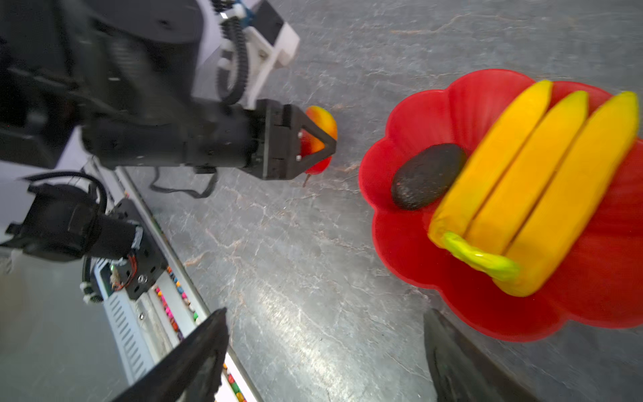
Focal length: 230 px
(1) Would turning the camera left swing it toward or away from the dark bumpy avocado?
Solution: Away from.
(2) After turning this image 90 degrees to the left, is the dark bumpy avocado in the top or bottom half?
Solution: Top.
